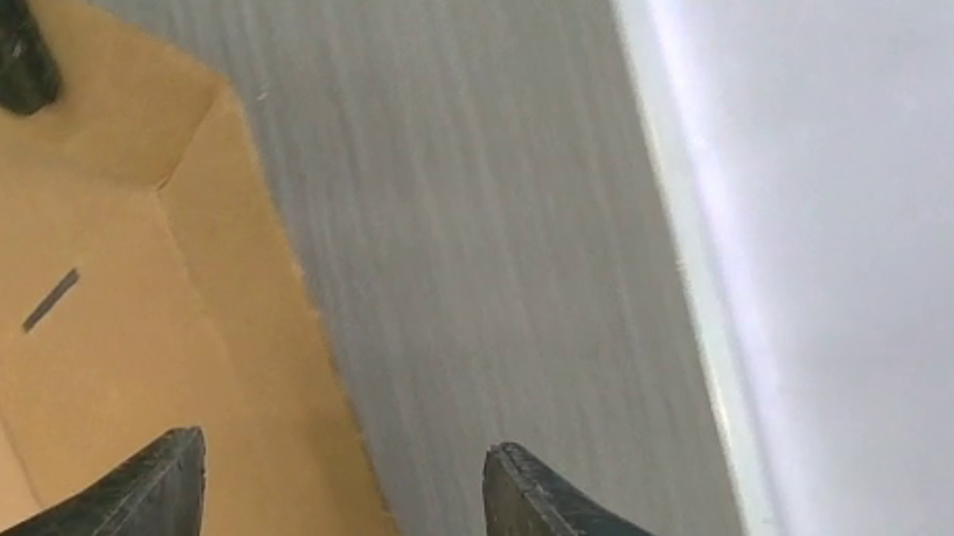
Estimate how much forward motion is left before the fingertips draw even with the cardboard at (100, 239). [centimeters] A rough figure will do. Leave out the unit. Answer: 9
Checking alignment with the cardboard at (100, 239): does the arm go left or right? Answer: left
